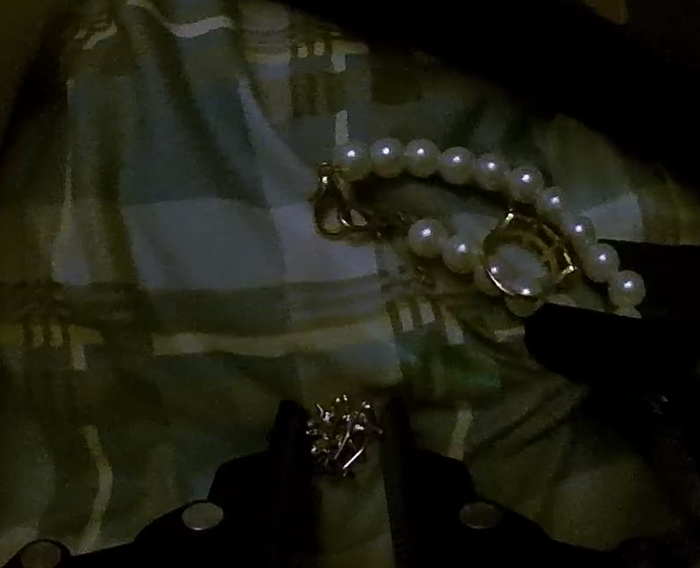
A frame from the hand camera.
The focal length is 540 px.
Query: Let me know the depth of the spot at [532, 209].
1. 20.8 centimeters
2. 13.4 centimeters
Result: 2.
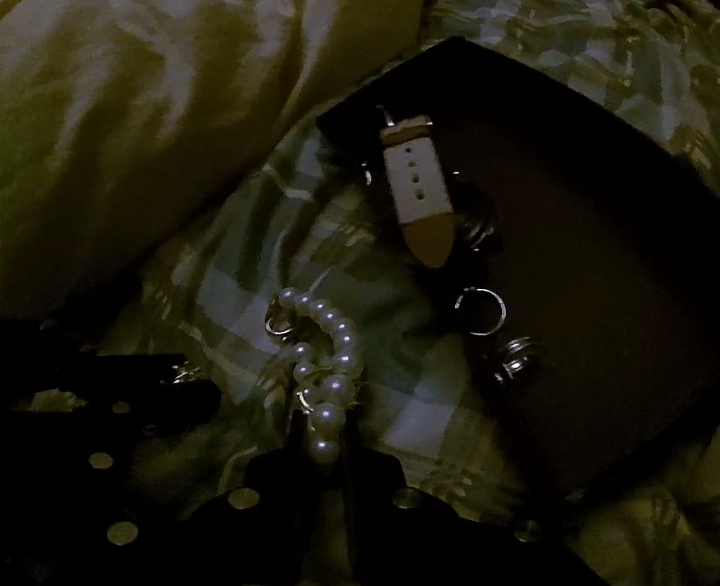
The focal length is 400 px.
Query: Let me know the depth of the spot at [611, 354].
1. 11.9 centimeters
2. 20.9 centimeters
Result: 1.
